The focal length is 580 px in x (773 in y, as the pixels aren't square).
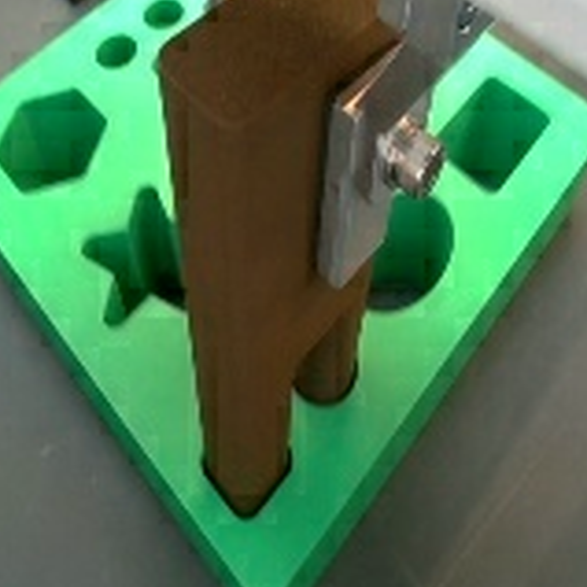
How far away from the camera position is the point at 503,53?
0.29 meters

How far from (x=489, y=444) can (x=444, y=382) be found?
4.0 centimetres

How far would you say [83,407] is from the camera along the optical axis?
26.5 cm

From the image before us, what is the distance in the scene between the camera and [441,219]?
259mm

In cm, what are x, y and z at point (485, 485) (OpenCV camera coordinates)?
(8.2, 6.2, 25.0)

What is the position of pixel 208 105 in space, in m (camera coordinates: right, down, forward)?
(-0.017, -0.027, 0.112)

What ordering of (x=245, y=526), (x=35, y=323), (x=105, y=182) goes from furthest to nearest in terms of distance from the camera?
(x=35, y=323), (x=105, y=182), (x=245, y=526)

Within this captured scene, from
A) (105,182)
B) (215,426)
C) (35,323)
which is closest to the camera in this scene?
(215,426)

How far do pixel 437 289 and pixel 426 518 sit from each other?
0.239ft

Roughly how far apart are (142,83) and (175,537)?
164 mm

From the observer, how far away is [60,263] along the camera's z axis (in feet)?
0.78

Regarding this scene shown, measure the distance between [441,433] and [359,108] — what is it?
167 mm

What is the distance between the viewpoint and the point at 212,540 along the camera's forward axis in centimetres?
19.1

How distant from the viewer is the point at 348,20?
0.407 ft

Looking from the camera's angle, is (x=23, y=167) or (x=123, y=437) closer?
(x=123, y=437)

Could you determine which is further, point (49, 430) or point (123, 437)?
point (49, 430)

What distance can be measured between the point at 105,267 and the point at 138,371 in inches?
2.13

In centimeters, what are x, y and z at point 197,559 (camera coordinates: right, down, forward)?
(-4.0, 8.3, 23.6)

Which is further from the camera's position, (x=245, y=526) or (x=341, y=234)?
(x=245, y=526)

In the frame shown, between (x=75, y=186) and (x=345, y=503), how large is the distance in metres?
0.16

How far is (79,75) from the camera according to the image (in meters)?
0.29

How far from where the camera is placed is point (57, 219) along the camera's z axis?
24.9cm

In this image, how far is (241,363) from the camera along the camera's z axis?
15.4 centimetres
